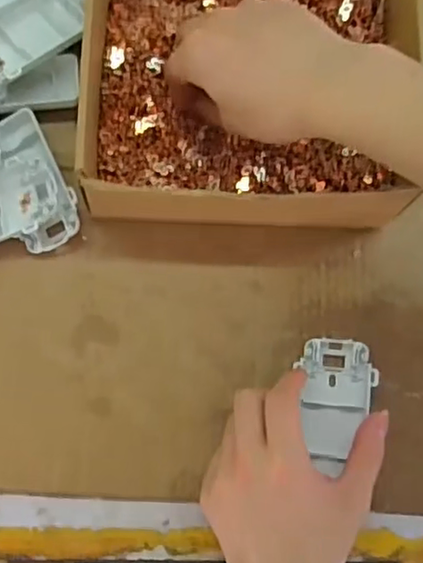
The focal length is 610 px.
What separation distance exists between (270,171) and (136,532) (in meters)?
0.257

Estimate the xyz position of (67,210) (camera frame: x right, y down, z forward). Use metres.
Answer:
(-0.099, -0.047, 0.408)

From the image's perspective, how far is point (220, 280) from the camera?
1.401 feet

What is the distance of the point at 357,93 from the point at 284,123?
44 millimetres

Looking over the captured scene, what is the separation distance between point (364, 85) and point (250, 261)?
0.146 metres

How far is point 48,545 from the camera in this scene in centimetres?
37.5

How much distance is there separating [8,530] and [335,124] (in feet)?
1.051

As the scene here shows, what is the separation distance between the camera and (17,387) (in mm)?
394

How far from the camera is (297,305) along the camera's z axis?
427mm

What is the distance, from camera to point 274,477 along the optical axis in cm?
34.4

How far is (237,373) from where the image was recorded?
41.1 centimetres

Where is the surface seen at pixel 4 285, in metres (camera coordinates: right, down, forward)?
(-0.146, 0.004, 0.413)

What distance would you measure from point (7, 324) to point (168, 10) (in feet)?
0.817

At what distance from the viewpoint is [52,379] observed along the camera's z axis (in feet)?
1.305

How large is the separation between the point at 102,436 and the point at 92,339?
6.7 cm

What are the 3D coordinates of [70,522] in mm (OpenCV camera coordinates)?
(-94, 162, 382)

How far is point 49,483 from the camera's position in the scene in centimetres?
38.5

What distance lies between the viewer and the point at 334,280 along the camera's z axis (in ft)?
1.432
